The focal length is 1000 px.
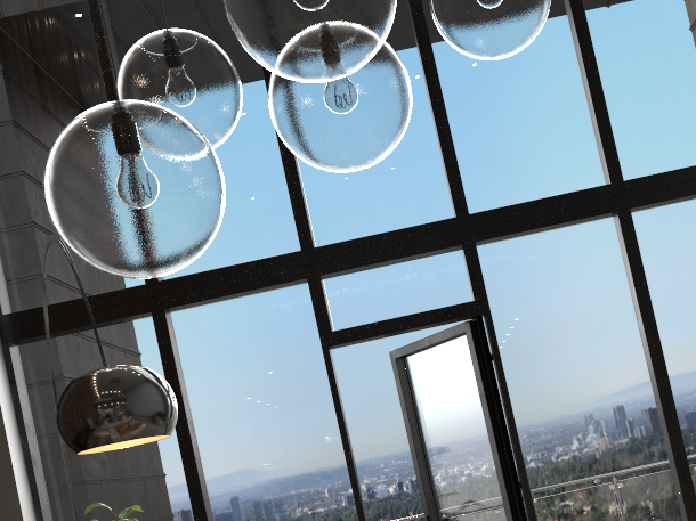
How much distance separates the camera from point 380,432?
74.0 ft

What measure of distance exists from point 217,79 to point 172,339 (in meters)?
3.69

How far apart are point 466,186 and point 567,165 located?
0.57 m

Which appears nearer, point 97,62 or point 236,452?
point 236,452

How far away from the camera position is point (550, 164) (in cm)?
557

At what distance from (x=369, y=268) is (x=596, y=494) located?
5.73 ft

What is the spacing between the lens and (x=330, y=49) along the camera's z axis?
1.39 m

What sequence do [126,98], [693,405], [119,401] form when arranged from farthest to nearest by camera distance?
[693,405], [119,401], [126,98]

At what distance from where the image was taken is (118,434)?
8.67 feet

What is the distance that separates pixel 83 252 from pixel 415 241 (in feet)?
13.6

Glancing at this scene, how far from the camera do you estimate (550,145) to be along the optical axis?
5.59 metres

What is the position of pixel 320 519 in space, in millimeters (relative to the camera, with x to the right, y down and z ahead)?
(-158, 1397, 5309)

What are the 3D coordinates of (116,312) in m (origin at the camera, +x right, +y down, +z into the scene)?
(-1.24, 0.29, 5.52)

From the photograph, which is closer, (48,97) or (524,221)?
(524,221)

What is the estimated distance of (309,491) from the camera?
17.5 feet

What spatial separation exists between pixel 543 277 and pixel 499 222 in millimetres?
389

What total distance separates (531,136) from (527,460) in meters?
1.79

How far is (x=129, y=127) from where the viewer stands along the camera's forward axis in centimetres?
134

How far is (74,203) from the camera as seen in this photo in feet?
4.36

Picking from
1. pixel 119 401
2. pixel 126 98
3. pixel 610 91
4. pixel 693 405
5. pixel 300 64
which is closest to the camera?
pixel 300 64

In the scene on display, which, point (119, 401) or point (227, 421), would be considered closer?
point (119, 401)

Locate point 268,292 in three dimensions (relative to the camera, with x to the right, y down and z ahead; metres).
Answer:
(-0.43, 0.18, 5.57)

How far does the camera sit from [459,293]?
216 inches
